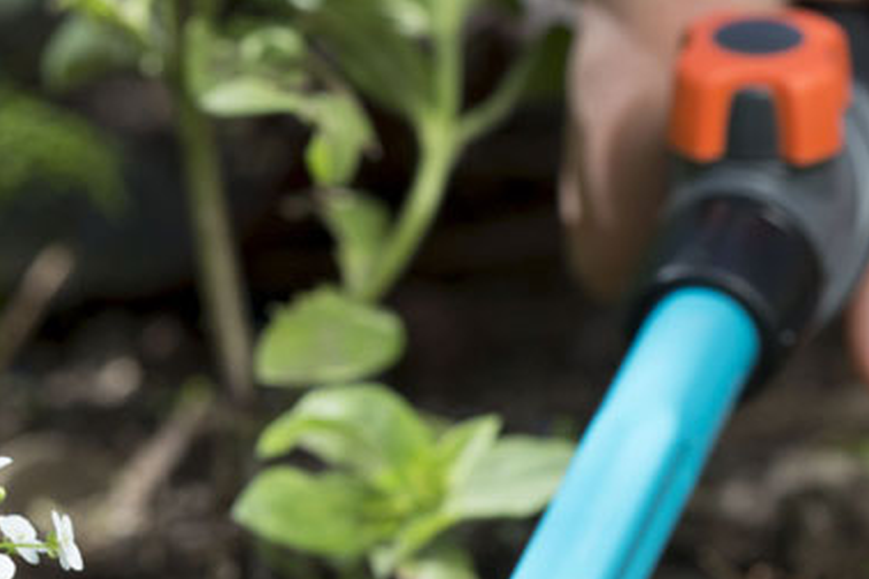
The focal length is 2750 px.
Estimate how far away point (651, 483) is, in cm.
40.5
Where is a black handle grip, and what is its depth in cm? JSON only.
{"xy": [780, 166], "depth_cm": 45.6}
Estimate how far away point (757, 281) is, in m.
0.448
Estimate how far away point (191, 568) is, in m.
0.549
